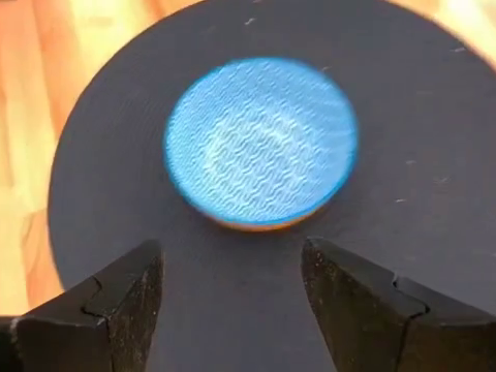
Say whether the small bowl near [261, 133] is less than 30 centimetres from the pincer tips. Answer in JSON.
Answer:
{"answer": true}
